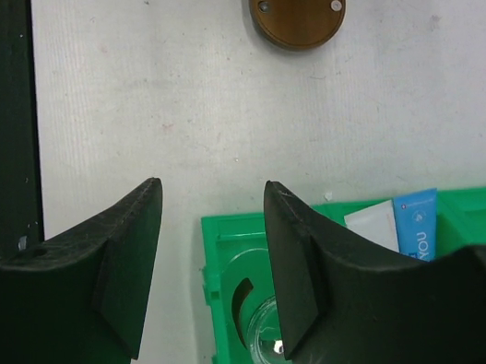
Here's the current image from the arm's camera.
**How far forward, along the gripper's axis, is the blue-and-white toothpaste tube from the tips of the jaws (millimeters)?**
90

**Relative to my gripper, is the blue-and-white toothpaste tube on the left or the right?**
right

